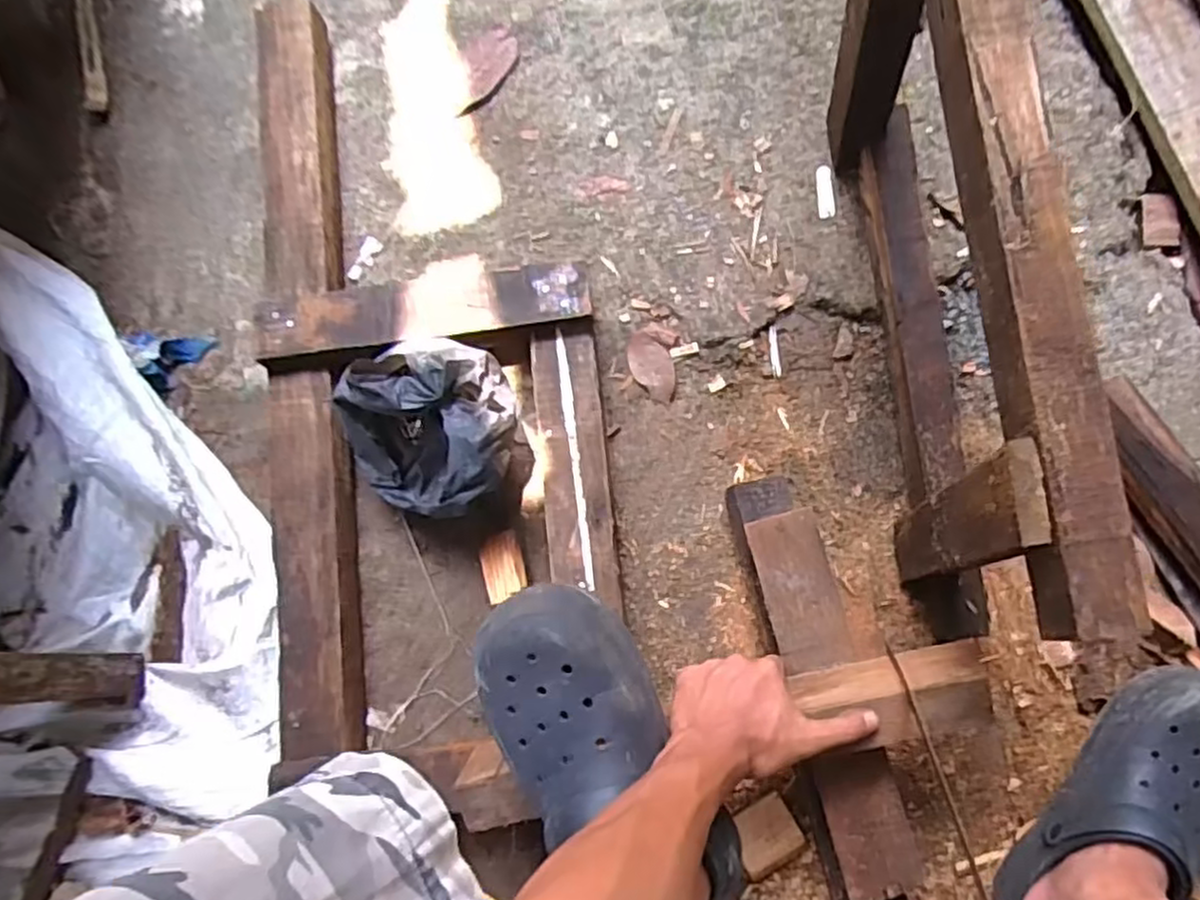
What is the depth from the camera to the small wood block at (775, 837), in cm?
67.3
